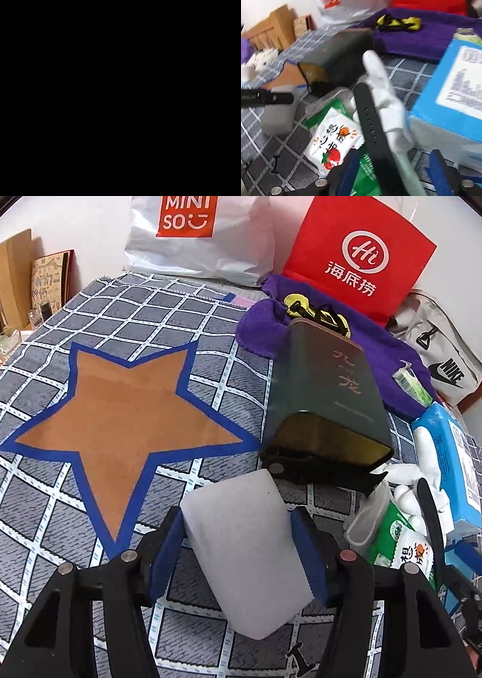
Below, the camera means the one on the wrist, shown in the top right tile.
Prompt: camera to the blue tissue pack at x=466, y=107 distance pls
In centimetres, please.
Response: 11.0

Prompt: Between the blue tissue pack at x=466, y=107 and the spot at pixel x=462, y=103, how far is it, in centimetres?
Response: 0.5

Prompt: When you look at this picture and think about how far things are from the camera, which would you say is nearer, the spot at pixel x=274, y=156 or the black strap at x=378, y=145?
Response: black strap at x=378, y=145

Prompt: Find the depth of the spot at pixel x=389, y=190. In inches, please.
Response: 4.5

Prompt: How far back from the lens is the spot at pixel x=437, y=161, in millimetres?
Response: 86

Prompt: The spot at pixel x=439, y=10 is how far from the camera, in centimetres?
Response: 34.8

